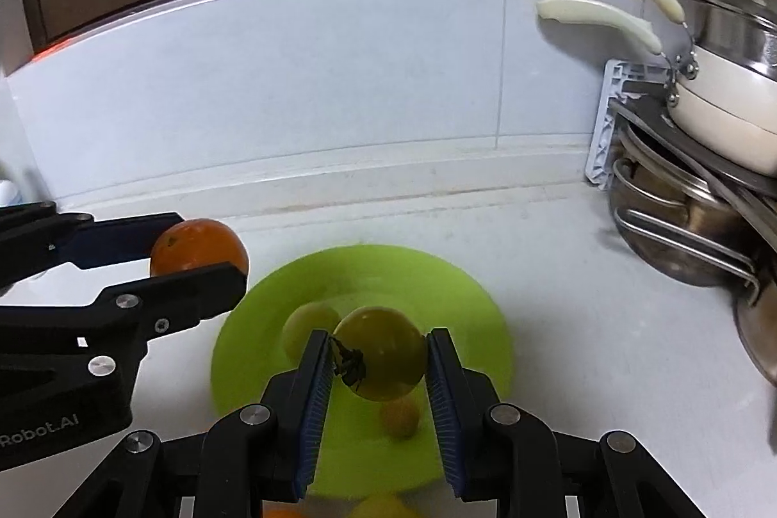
Looking at the image, the green plate located at (360,461) is positioned relative to the green fruit located at (378,349) in this vertical direction: down.
Pushing the green plate located at (360,461) to the green fruit located at (378,349) moves it, in depth from the camera, closer
the green fruit located at (378,349) is the destination; in depth from the camera, the yellow-green fruit located at (399,415) goes closer
